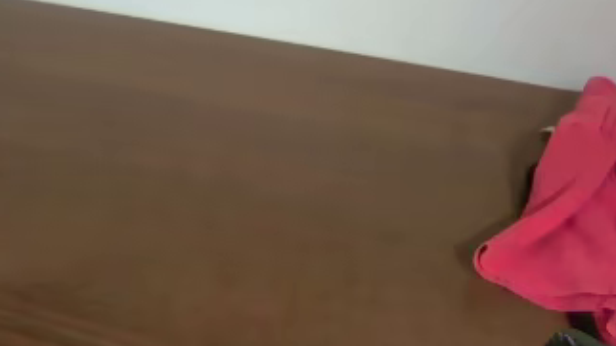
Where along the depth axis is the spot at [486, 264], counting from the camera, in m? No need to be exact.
0.37 metres, roughly.

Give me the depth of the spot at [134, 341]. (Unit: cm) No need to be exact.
Roughly 29 centimetres.

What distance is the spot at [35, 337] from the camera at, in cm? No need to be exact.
The spot at [35, 337] sits about 29 centimetres away.

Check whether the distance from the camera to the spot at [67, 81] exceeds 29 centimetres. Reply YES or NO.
YES

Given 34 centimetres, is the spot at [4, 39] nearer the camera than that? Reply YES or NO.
NO

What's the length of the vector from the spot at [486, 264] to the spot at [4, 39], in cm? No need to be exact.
About 45 centimetres apart.

